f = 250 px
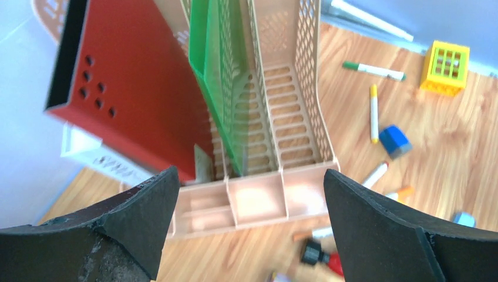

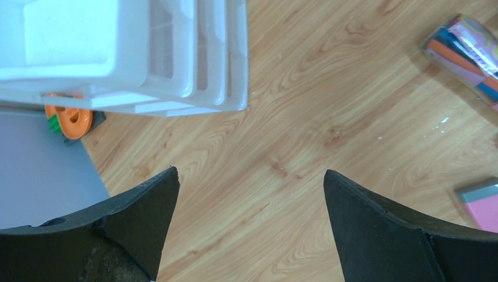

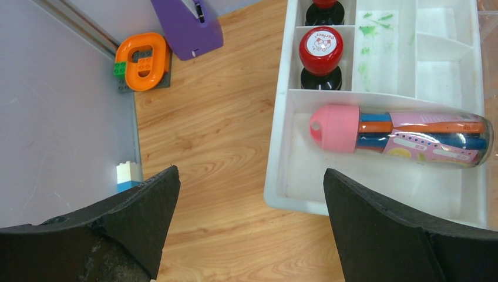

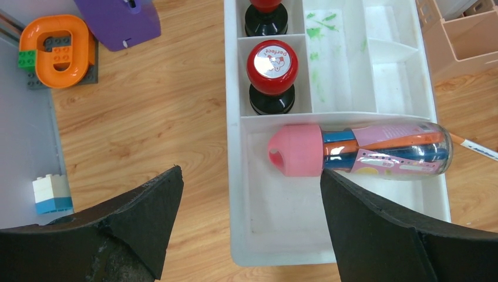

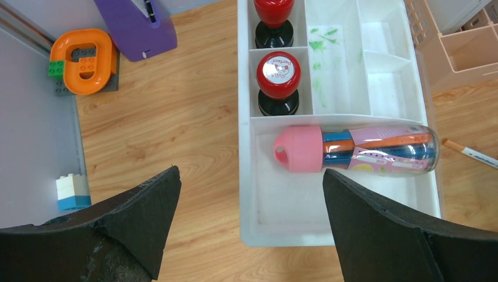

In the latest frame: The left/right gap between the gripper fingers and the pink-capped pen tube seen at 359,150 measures nine centimetres to the right.
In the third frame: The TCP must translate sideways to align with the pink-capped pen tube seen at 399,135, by twelve centimetres to the right.
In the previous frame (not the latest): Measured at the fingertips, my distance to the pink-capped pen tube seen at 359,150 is nine centimetres.
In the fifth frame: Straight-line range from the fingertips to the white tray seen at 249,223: six centimetres.
